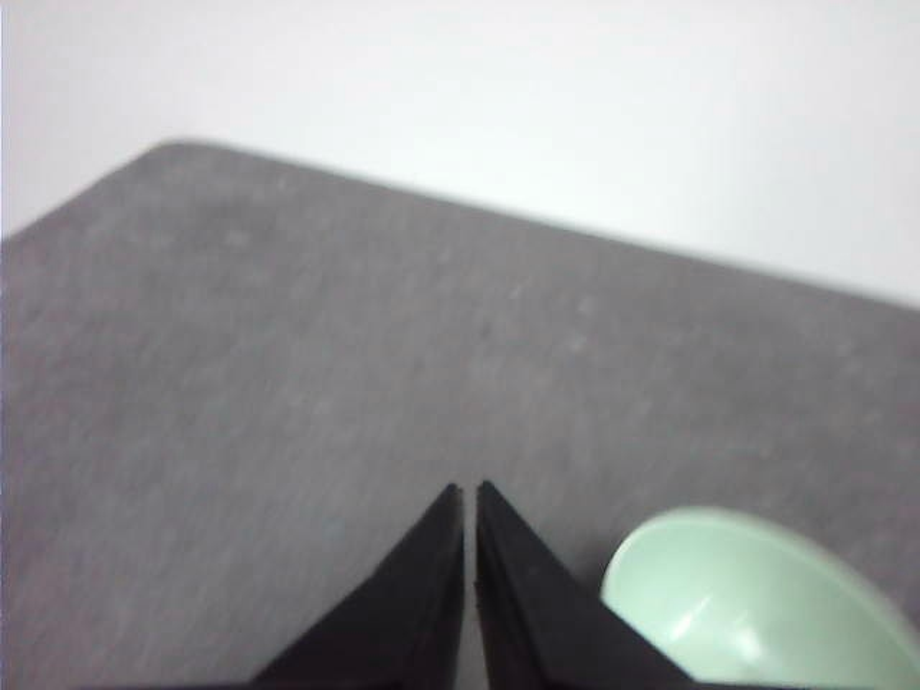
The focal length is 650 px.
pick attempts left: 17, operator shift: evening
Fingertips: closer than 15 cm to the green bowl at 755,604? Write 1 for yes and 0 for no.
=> 0
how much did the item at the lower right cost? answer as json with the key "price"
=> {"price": "can't tell from the photo"}
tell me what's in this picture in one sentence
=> a pale green bowl sits partly out of frame on a dark grey surface, with a white background behind and dark gripper fingers at the bottom.
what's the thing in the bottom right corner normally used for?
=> it's normally used for holding food.
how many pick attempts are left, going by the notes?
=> 17 attempts left
